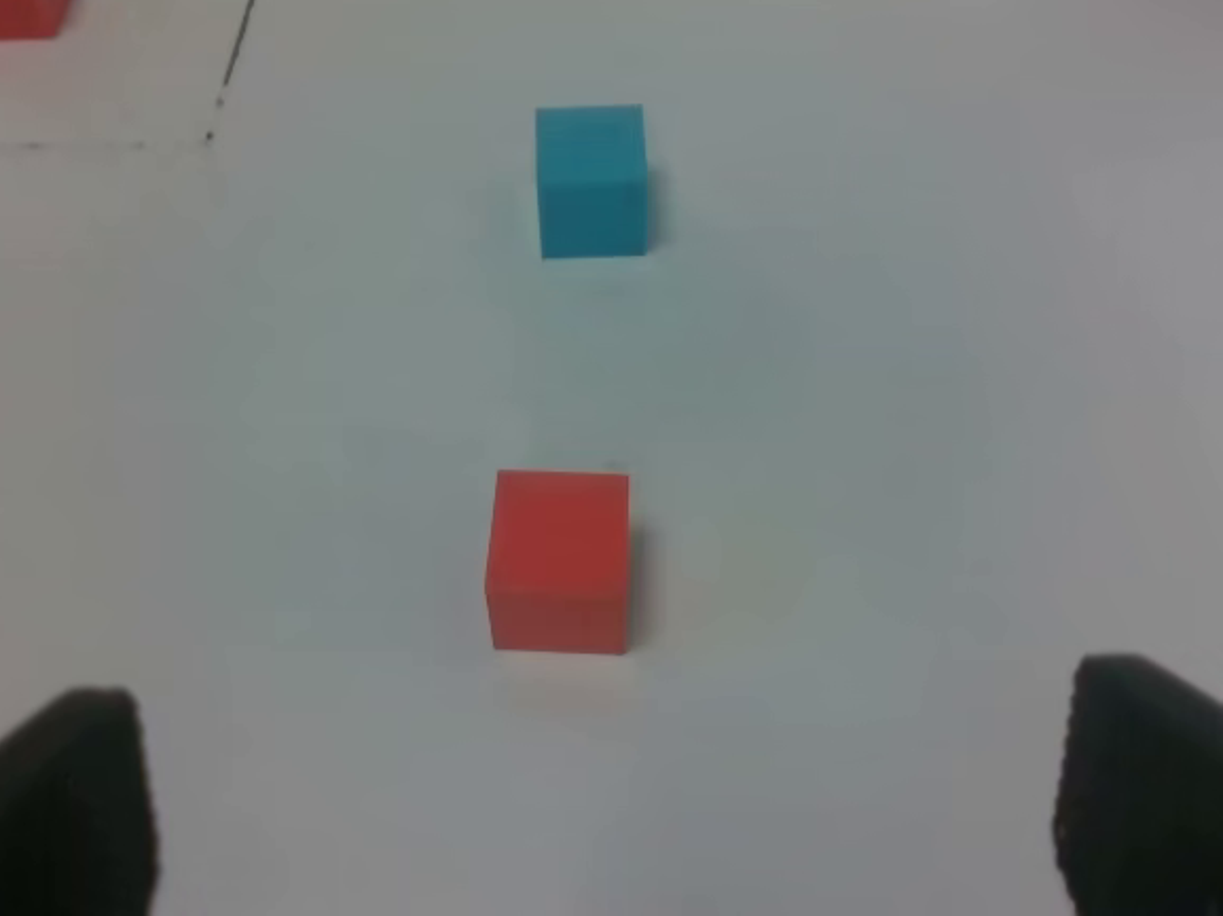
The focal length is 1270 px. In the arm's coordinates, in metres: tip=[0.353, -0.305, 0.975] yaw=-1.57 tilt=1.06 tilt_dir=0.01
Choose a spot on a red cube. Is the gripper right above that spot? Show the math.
Red cube: pixel (561, 559)
Spot straight below the gripper: below the image
Offset right in the image ≈ -0.002 m
Offset up in the image ≈ 0.135 m
Image right, in the arm's axes = (cos(yaw), sin(yaw)) = (cos(-1.57), sin(-1.57)) = (0.001, -1.000)
Image up, in the arm's axes = (-sin(yaw), cos(yaw)) = (1.000, 0.001)
Move = offset right × image right + offset up × image up = -0.002 × (0.001, -1.000) + 0.135 × (1.000, 0.001) = (0.135, 0.002) m
Goal = tip + move = (0.353, -0.305) + (0.135, 0.002) = (0.488, -0.303) m
Distance to move = √(0.135² + 0.002²) = 0.135 m
Lined up (within 0.02 m)? 0.135 ≥ 0.02, so no
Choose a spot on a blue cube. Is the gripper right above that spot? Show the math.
Blue cube: pixel (589, 178)
Spot straight below the gripper: below the image
Offset right in the image ≈ 0.011 m
Offset up in the image ≈ 0.289 m
Image right, in the arm's axes = (cos(yaw), sin(yaw)) = (cos(-1.57), sin(-1.57)) = (0.001, -1.000)
Image up, in the arm's axes = (-sin(yaw), cos(yaw)) = (1.000, 0.001)
Move = offset right × image right + offset up × image up = 0.011 × (0.001, -1.000) + 0.289 × (1.000, 0.001) = (0.289, -0.011) m
Goal = tip + move = (0.353, -0.305) + (0.289, -0.011) = (0.642, -0.316) m
Distance to move = √(0.289² + (-0.011)²) = 0.289 m
Lined up (within 0.02 m)? 0.289 ≥ 0.02, so no
